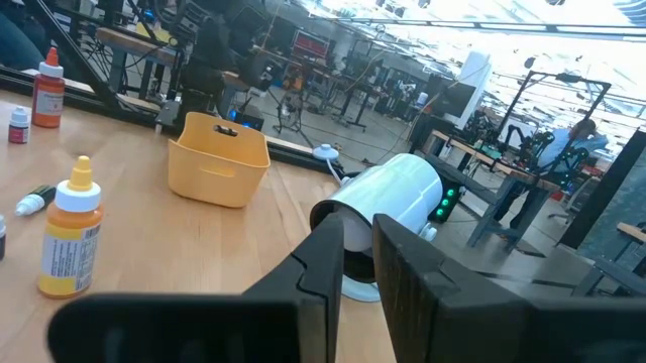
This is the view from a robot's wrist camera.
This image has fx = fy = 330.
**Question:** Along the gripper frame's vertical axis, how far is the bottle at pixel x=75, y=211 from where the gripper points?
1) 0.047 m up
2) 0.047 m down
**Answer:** 2

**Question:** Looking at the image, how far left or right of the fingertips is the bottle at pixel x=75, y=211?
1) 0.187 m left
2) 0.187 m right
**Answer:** 1

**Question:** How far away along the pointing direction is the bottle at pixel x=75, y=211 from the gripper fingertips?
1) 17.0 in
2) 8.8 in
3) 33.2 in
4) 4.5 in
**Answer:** 4

